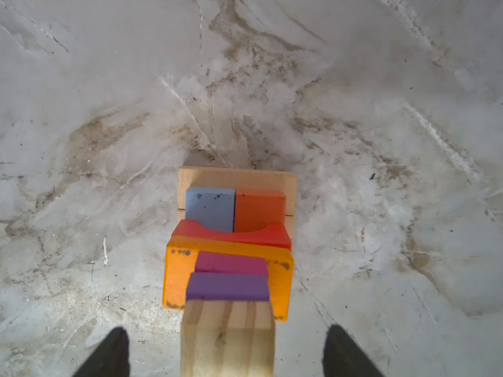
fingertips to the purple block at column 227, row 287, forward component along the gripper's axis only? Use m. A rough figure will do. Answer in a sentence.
In the gripper's forward direction, the gap from the tips to the purple block at column 227, row 287 measures 0.02 m.
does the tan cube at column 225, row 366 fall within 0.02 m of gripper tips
yes
